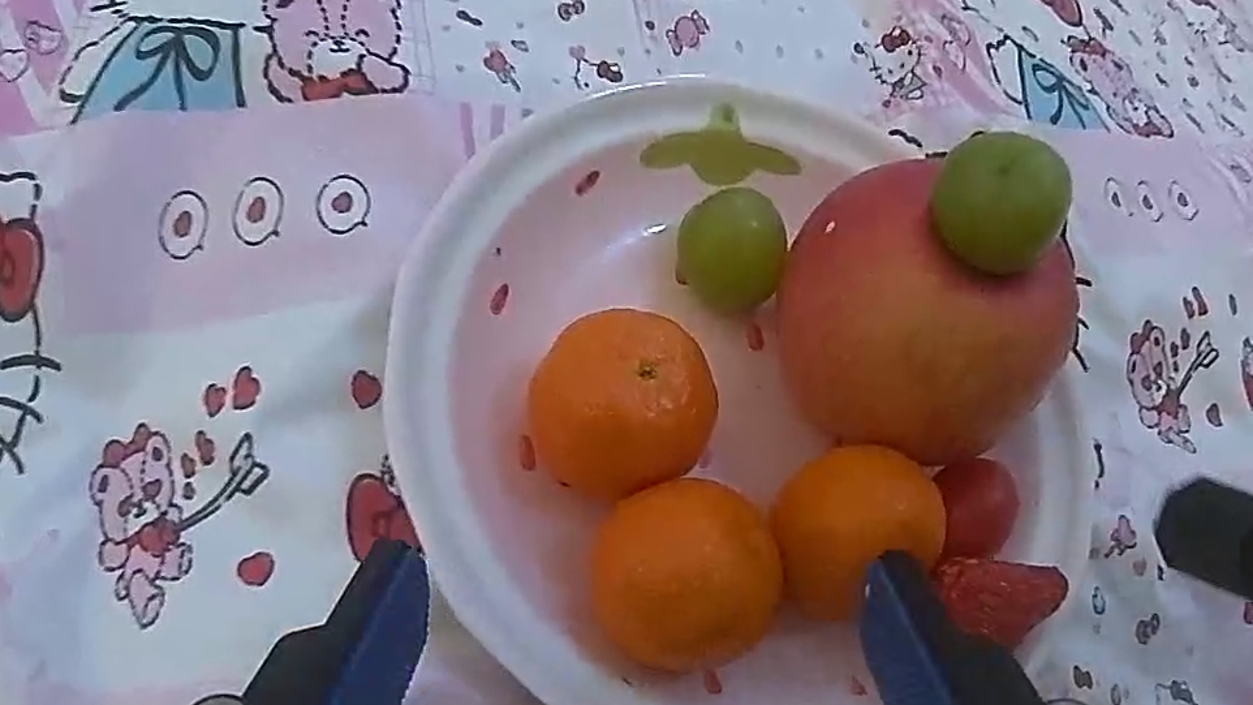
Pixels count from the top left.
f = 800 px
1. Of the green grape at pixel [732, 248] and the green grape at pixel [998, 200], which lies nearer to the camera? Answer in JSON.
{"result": "green grape at pixel [998, 200]"}
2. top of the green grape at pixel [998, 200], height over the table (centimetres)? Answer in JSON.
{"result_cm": 7.5}
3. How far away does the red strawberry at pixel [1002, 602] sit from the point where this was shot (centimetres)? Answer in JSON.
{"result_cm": 16.9}
